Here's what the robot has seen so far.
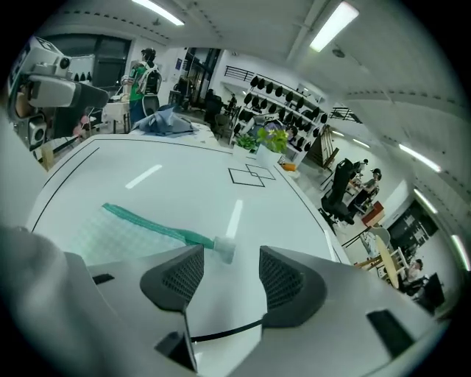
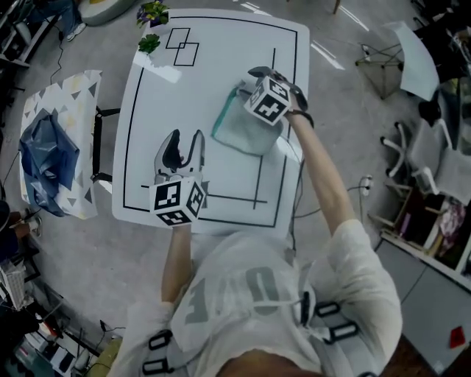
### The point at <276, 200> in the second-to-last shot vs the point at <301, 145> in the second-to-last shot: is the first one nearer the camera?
yes

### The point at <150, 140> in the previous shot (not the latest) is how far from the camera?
Somewhere near 0.298 m.

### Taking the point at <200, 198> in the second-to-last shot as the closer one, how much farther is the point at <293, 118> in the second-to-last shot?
It's 2.031 m farther away.

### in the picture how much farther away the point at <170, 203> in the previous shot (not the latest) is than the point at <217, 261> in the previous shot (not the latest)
Estimated 0.042 m.

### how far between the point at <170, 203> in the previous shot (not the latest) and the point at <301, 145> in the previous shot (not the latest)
Somewhere around 3.338 m.

